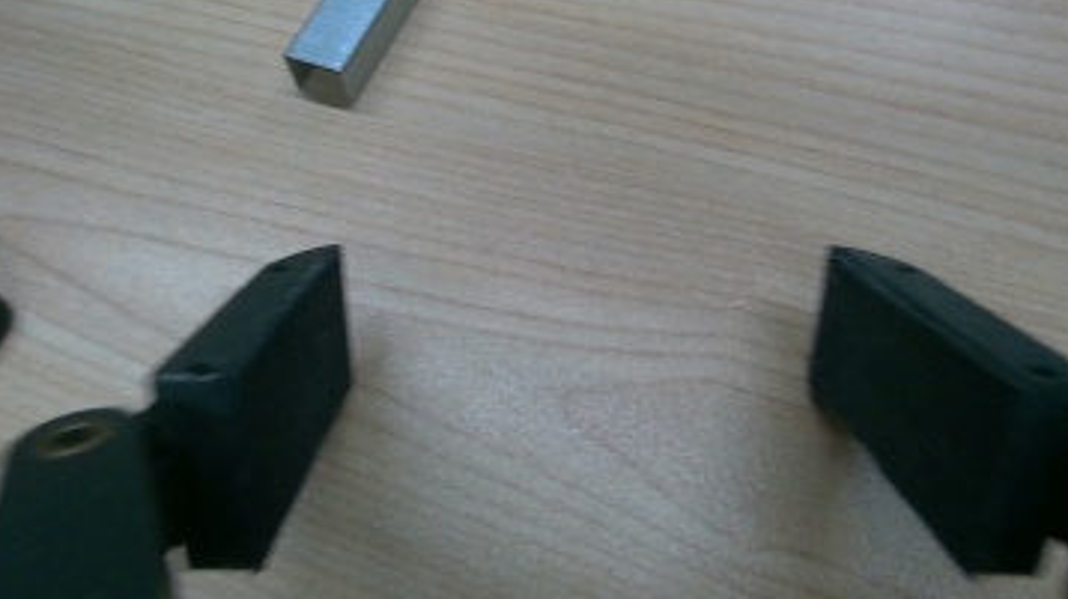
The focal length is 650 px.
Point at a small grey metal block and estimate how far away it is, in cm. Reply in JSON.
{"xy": [347, 34], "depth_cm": 12.4}
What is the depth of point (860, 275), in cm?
7.7
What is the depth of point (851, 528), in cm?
9.2
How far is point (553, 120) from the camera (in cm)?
12.5
